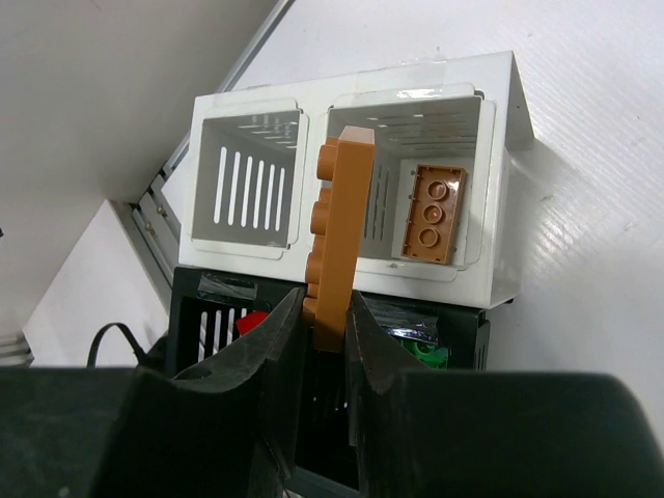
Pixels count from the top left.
The surface at (x=34, y=260) sits 51.5cm from the camera.
The surface at (x=119, y=197) has a depth from the camera of 51.0cm.
As the crow flies, the white bin located at (x=494, y=176) to the orange brick located at (x=340, y=228) is 8.9cm.
When the surface at (x=640, y=466) and the white bin located at (x=494, y=176) are compared by distance to the camera, the closer is the surface at (x=640, y=466).
